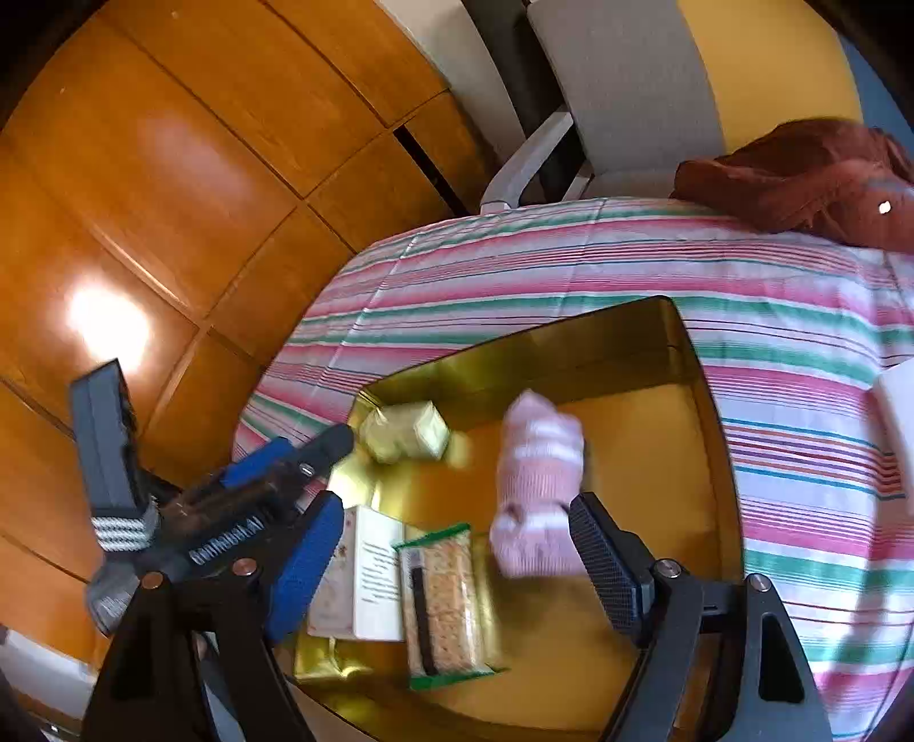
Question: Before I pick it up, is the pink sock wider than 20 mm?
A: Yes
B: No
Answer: A

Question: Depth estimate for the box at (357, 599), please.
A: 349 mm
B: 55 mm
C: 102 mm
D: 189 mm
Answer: D

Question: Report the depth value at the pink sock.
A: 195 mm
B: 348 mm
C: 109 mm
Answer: A

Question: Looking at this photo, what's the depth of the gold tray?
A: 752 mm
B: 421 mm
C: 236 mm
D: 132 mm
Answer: C

